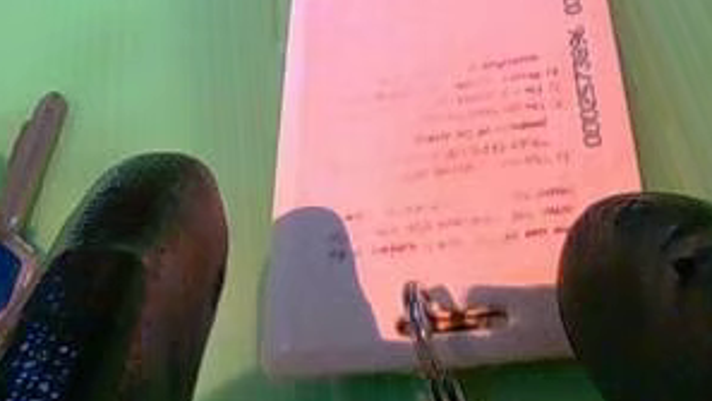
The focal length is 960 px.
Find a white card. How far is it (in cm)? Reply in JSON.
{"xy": [449, 133], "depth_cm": 13.4}
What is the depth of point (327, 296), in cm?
12.5
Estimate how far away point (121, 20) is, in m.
0.175
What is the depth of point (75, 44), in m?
0.175
